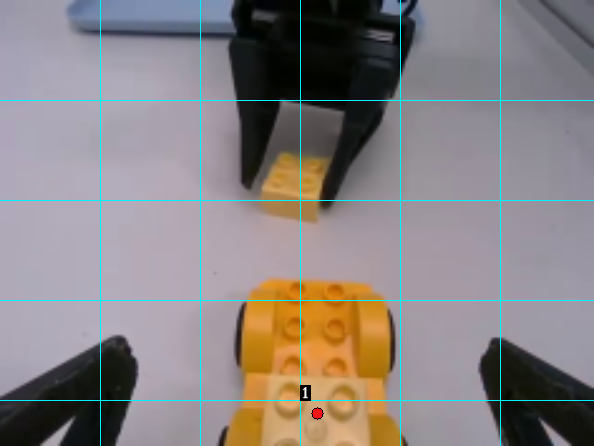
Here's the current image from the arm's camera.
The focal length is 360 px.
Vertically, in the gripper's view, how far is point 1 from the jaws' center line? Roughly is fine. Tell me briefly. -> That's 3cm down, gripper frame.
